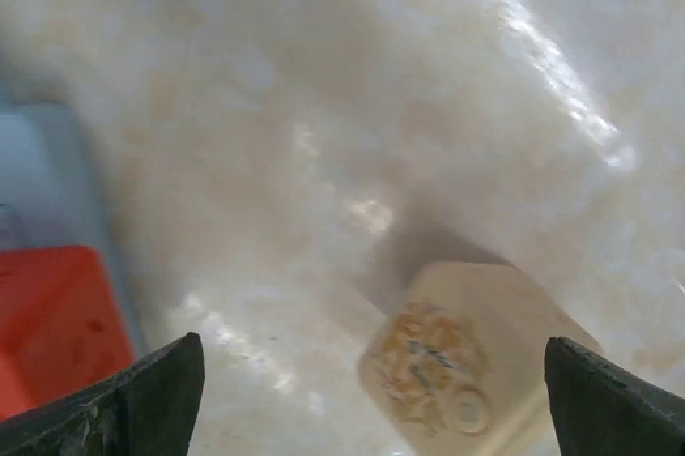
the depth at the beige cube socket seen at x=451, y=361?
=> approximately 0.178 metres
For the beige cube socket seen at x=451, y=361, what's the left/right correction for the gripper?
=> right by 0.024 metres
